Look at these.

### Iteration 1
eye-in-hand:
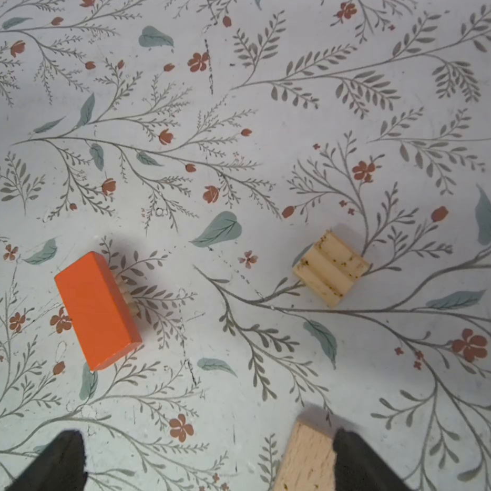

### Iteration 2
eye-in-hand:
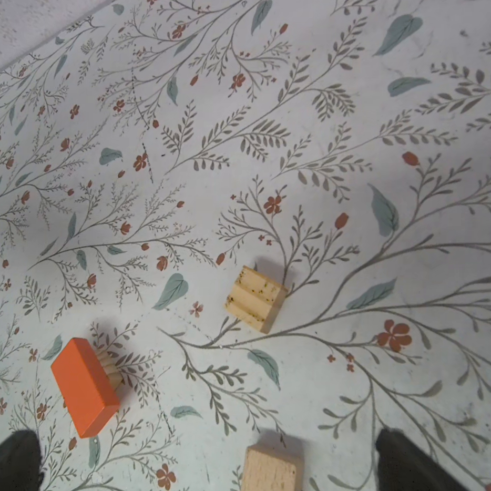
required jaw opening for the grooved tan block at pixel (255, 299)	1.3 inches.
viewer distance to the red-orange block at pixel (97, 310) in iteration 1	8.1 inches.
